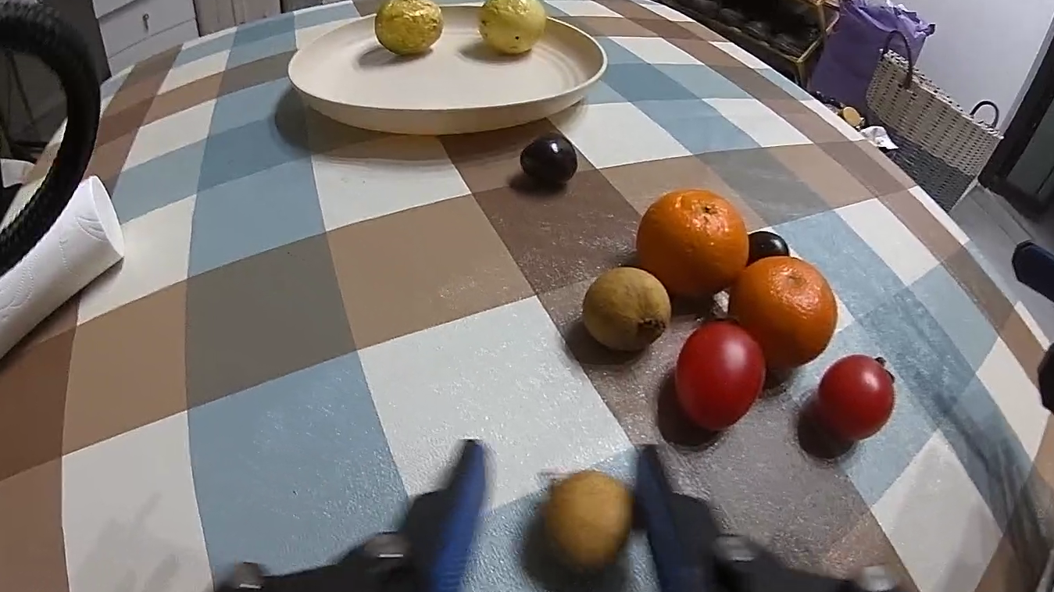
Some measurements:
In terms of the image's left and right, which way does the plate at (x=461, y=86) go to reach the brown fruit at (x=626, y=312)?

right

To reach the plate at (x=461, y=86), does the red tomato at (x=721, y=368) need to go left or right, judging by the image?

left

Does the brown fruit at (x=626, y=312) measure under 6.9 centimeters across?

yes

Would you say the plate at (x=461, y=86) is farther from the viewer than the brown fruit at (x=626, y=312), or closer to the viewer?

farther

In the image, does the plate at (x=461, y=86) appear up or down from the brown fruit at (x=626, y=312)?

up

To get to the plate at (x=461, y=86), what vertical direction in the photo does the red tomato at (x=721, y=368) need to move in?

up

To get to the red tomato at (x=721, y=368), which way along the depth axis does the plate at (x=461, y=86) move, closer to the camera or farther from it?

closer

